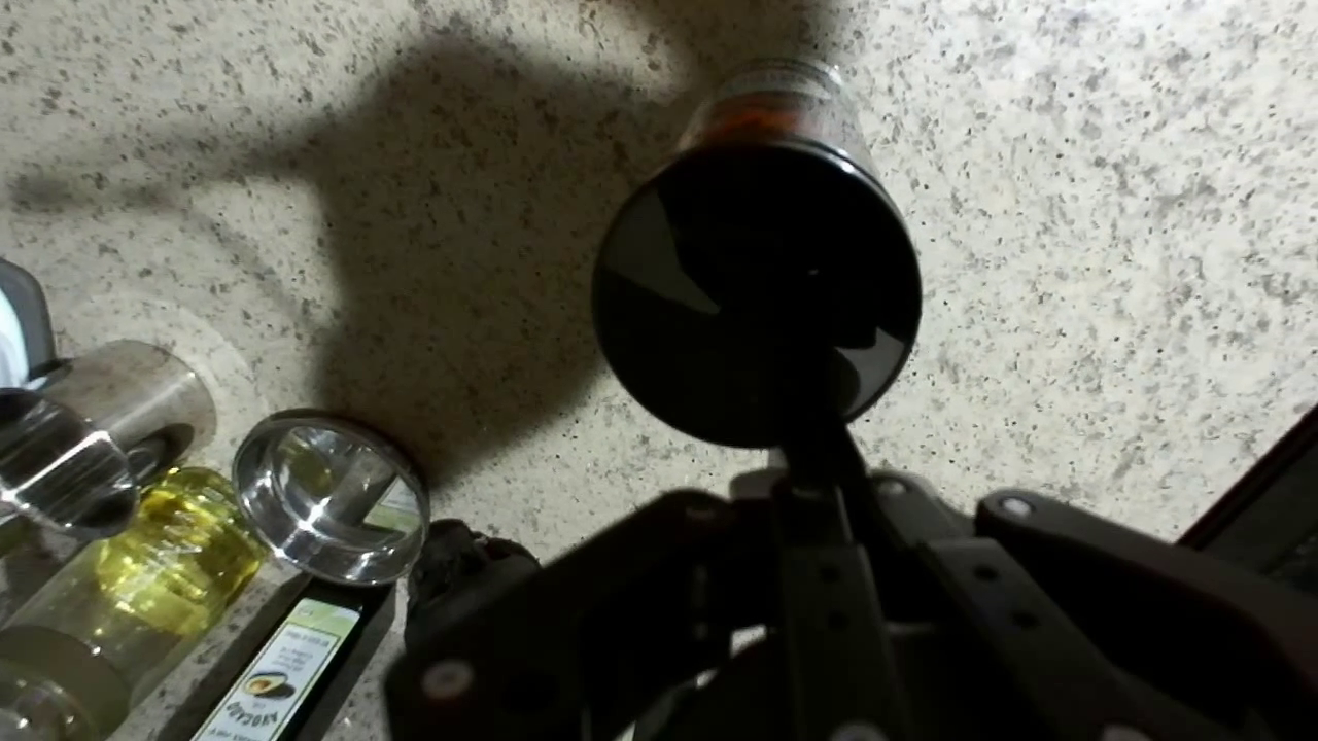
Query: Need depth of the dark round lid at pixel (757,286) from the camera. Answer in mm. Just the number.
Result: 173
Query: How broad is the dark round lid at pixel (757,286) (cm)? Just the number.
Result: 7.5
